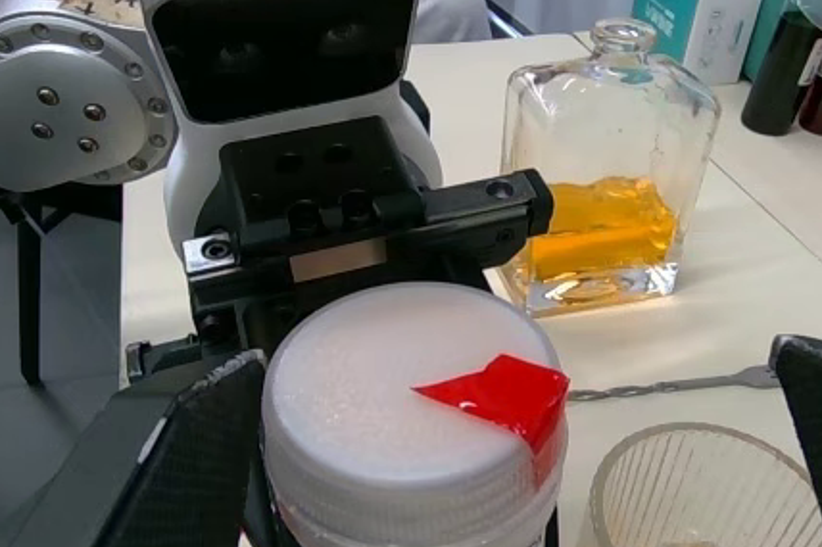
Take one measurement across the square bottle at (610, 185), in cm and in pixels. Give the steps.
True span ~ 14.3 cm
Edge pixels: (610, 22), (610, 304)
Apparent span = 304 - 22 = 282 px
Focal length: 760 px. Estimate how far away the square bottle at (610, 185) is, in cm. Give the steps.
Distance from the camera = focal length * true span / apparent span = 760 * 14.3 / 282 = 38.5 cm
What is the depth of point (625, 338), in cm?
40.0
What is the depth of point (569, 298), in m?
0.399
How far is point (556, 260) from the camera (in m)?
0.386
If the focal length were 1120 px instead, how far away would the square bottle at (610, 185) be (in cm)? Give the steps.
Distance from the camera = focal length * true span / apparent span = 1120 * 14.3 / 282 = 56.8 cm
